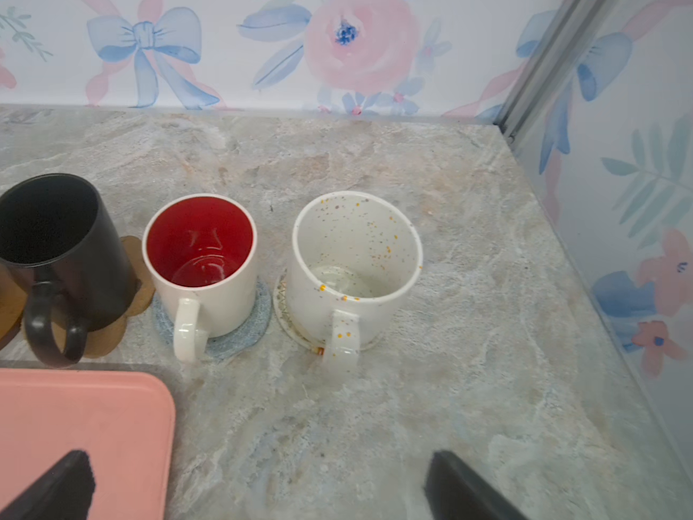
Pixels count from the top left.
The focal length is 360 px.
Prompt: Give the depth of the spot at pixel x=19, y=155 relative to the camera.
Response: 35.6 cm

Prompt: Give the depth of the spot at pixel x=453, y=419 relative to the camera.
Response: 31.0 cm

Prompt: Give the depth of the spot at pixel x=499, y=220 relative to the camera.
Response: 44.9 cm

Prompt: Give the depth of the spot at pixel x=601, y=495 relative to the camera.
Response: 30.7 cm

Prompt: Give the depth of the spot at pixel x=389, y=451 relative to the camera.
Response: 28.4 cm

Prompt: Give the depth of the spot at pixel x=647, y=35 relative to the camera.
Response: 43.9 cm

